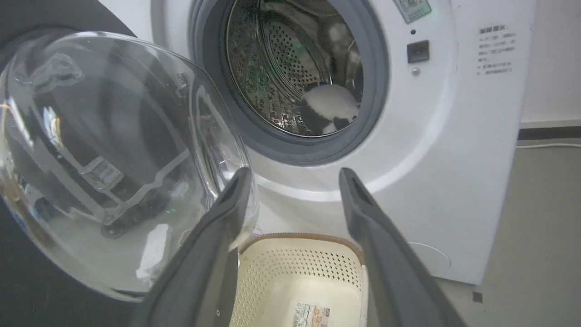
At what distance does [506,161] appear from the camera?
0.256 m

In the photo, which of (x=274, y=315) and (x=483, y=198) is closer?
(x=483, y=198)

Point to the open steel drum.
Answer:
(290,67)

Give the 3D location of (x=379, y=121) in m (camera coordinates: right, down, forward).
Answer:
(0.133, -0.058, 0.322)

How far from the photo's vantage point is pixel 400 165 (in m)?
0.341

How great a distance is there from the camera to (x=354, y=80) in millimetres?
649

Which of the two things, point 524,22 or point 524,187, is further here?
point 524,187

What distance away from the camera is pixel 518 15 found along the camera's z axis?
0.586ft

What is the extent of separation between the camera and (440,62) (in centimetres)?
24.1

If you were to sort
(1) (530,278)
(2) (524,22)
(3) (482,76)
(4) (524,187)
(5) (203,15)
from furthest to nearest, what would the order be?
(4) (524,187) > (1) (530,278) > (5) (203,15) > (3) (482,76) > (2) (524,22)

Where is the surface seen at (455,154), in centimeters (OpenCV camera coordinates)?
(21.5, -0.9, 27.9)

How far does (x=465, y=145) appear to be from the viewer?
267 mm

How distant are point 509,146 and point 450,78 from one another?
106 millimetres

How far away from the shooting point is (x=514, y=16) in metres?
0.180

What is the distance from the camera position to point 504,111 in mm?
227

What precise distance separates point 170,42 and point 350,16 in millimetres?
326

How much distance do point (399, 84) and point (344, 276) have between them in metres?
0.443

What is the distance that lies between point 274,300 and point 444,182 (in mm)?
483
